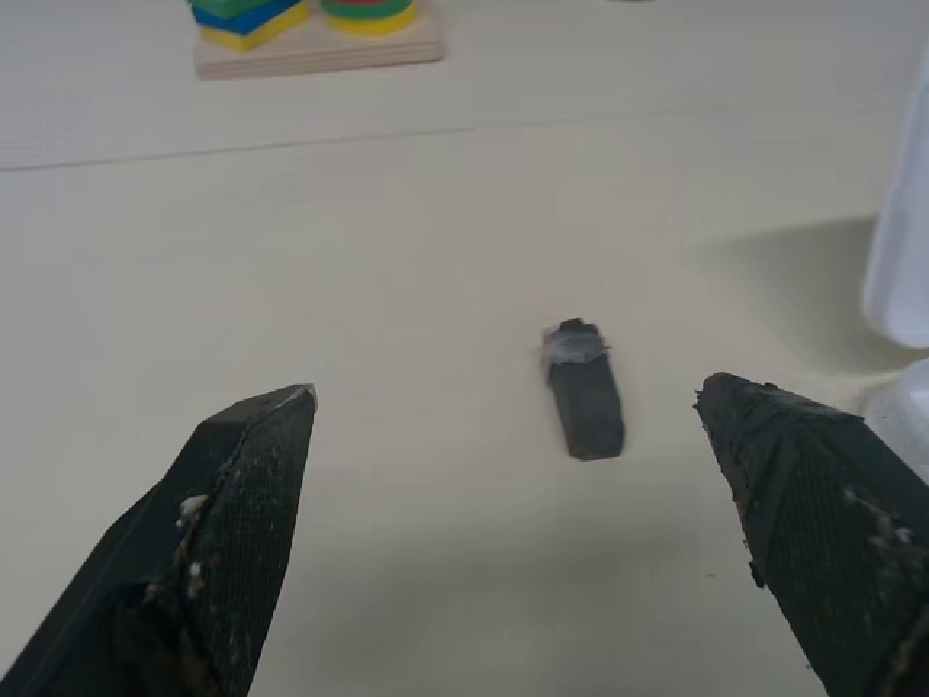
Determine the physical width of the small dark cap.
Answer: Looks like 0.018 metres.
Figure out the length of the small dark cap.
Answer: That's around 0.042 metres.
